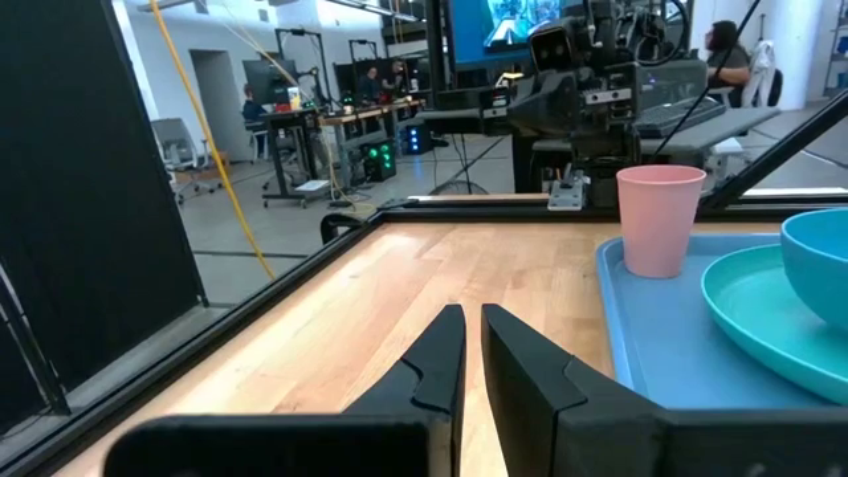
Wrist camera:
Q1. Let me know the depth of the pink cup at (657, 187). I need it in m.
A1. Roughly 0.415 m from the viewpoint.

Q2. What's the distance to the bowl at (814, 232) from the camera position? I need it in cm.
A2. About 35.3 cm from the camera.

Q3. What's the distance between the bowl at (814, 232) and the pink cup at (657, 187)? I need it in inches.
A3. The distance is about 4.9 in.

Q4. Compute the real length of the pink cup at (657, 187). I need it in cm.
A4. Around 12.3 cm long.

